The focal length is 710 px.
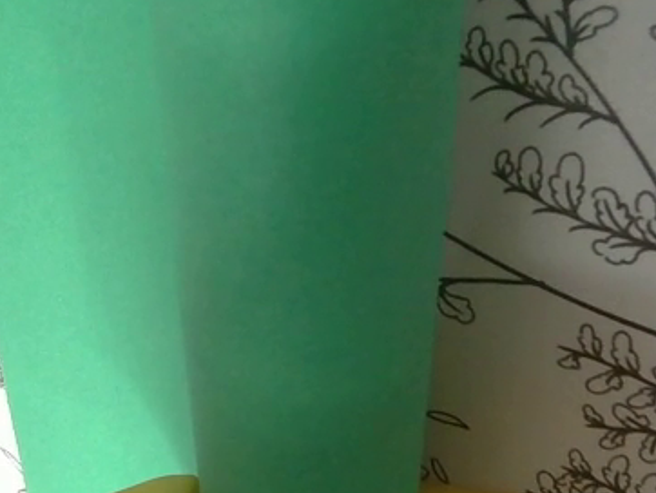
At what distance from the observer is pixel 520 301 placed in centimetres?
7.3

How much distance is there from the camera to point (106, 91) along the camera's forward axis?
0.082 meters

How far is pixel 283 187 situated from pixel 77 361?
63 mm

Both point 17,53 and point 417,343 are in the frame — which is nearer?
point 417,343

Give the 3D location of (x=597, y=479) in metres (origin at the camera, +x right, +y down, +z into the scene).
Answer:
(0.029, 0.025, 0.077)

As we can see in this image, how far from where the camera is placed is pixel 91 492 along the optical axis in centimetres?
12.0

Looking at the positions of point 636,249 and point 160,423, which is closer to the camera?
point 636,249

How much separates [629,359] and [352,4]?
0.044m

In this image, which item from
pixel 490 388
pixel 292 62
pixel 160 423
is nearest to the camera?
pixel 292 62

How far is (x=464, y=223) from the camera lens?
7.2cm

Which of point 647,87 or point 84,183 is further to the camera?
point 84,183

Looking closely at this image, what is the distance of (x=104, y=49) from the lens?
8.0 centimetres

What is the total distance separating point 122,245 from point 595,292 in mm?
57

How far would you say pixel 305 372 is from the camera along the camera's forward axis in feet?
0.213

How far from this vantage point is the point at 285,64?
54 mm

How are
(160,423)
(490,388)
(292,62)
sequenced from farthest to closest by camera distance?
(160,423) > (490,388) > (292,62)

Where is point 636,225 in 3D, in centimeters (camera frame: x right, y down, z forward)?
(2.8, -0.2, 6.5)

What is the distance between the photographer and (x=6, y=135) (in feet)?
0.312

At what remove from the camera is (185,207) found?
64 mm

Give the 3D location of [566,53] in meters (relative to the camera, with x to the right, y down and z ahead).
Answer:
(0.020, -0.017, 0.062)

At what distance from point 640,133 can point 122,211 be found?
0.060 meters

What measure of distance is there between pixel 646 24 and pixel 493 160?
0.017m

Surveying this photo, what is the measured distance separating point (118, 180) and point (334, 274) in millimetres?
39
